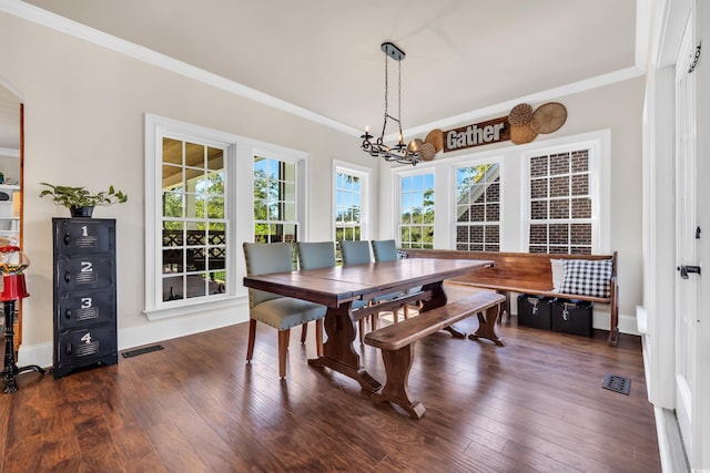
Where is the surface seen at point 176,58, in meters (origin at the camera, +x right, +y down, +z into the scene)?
(-1.80, -1.81, 3.27)

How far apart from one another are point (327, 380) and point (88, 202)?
2.41 m

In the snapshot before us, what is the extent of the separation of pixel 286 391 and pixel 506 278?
129 inches

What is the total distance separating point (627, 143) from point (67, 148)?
551cm

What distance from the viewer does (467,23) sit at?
270 centimetres

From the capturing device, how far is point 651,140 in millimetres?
2072

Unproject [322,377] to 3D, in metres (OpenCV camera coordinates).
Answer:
(-0.25, 1.07, 2.46)

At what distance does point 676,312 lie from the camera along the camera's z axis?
185cm

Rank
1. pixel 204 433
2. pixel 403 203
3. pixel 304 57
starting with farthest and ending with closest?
pixel 403 203 → pixel 304 57 → pixel 204 433

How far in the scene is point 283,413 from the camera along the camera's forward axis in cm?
196

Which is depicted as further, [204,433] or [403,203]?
[403,203]

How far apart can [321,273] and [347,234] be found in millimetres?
2845

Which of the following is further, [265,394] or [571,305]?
[571,305]

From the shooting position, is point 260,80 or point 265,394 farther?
point 260,80

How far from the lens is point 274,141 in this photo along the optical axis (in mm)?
4297

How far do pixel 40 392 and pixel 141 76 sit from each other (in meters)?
2.81

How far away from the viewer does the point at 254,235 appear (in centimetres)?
416

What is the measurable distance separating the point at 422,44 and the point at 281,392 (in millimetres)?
3181

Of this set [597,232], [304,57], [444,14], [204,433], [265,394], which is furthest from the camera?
[597,232]

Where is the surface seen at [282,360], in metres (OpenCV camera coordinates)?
(-0.54, 0.93, 2.42)

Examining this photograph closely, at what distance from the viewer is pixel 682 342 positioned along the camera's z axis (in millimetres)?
1805

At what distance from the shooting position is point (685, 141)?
5.71 feet

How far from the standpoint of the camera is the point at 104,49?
2.95 m
